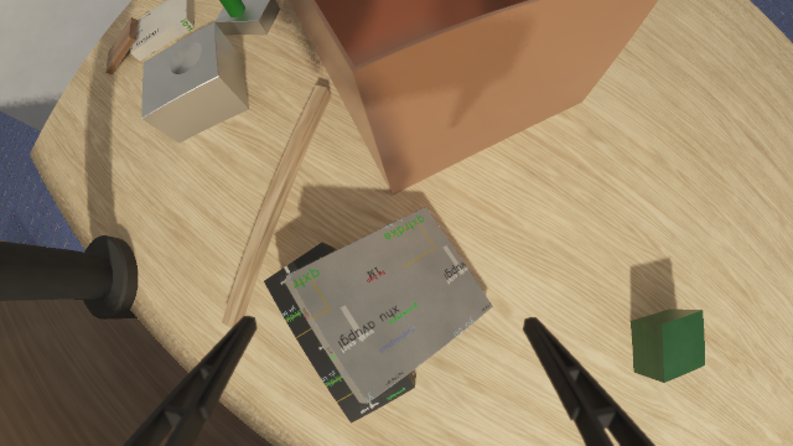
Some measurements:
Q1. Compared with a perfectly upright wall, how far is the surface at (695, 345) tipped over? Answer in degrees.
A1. About 90°.

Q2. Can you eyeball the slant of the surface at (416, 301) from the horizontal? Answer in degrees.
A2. About 30°.

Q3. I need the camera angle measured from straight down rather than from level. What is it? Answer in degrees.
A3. About 11°.

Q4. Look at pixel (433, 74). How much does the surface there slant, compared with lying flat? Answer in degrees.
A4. About 90°.

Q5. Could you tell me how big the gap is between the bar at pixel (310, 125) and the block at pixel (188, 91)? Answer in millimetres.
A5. About 68 millimeters.

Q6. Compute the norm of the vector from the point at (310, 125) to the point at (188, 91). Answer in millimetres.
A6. About 116 millimeters.

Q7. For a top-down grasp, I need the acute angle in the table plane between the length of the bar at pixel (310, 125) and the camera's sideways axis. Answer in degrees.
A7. About 70°.

